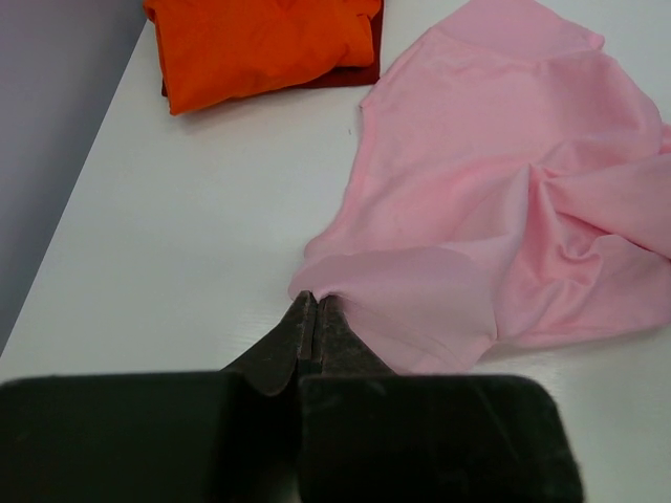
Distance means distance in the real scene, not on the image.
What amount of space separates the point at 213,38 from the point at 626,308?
463 millimetres

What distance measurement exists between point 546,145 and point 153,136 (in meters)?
0.42

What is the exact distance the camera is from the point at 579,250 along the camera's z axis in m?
0.36

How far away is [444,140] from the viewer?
0.42 metres

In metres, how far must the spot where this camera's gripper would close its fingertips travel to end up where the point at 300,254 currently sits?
0.24

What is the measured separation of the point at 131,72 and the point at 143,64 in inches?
0.68

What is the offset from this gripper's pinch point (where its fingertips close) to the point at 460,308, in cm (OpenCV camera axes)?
(7.8, 1.4, 9.1)

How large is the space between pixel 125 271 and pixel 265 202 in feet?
0.49

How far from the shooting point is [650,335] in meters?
0.35

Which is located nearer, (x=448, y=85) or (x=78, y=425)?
(x=78, y=425)

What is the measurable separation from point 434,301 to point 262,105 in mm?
325

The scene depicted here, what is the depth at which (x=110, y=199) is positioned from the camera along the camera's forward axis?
0.42m

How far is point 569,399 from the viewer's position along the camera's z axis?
33.1cm

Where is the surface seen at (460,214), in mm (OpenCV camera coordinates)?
(116, -41, 390)

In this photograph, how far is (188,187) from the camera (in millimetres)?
421

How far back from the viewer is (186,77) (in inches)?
16.12

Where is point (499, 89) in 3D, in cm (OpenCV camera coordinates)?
(17.4, -18.2, 44.0)

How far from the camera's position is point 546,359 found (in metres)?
0.34

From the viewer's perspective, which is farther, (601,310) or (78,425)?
(601,310)

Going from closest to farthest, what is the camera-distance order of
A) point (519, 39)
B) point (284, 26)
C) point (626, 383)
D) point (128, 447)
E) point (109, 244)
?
point (128, 447) → point (626, 383) → point (109, 244) → point (284, 26) → point (519, 39)

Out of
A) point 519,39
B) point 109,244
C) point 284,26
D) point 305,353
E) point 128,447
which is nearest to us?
point 128,447

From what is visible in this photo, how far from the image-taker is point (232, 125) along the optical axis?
44.7 centimetres

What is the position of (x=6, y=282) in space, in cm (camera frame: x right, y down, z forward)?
(-32.8, 2.5, 40.1)

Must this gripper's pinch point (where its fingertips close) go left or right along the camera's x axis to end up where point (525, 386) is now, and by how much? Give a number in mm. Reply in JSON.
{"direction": "right", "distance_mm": 22}

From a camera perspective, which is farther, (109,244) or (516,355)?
(109,244)

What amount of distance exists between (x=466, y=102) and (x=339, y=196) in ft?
0.57

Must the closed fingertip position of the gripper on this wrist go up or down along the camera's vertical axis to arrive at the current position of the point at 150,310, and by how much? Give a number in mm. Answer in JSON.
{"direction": "down", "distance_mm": 33}
